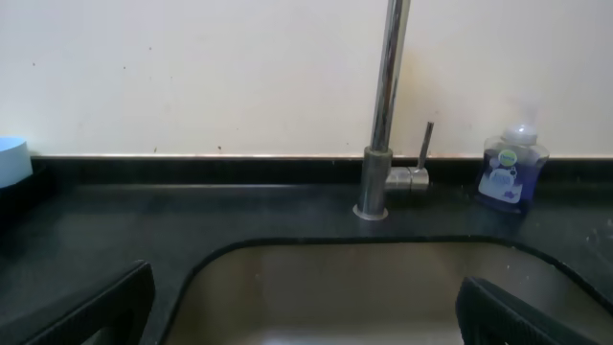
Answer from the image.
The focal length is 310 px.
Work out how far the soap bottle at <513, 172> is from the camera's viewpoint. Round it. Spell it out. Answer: forty-three centimetres
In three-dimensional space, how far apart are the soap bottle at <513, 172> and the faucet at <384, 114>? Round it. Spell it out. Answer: twenty-two centimetres
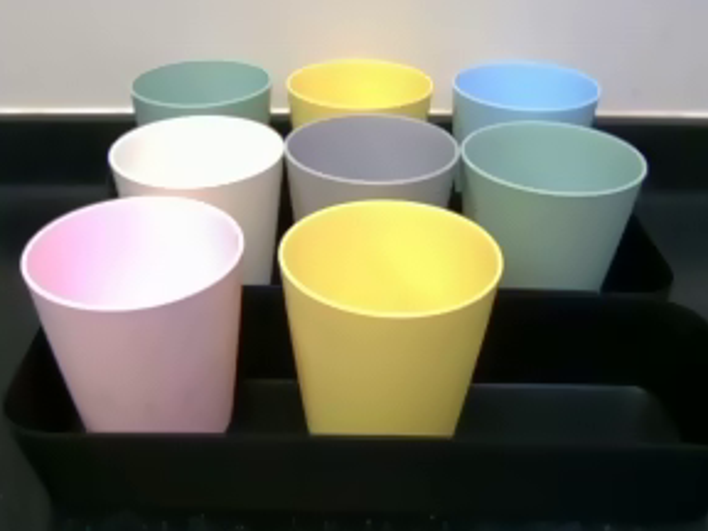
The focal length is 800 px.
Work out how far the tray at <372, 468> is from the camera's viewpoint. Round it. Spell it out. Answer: twenty-six centimetres
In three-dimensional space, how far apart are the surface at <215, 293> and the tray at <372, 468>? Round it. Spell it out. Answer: eight centimetres
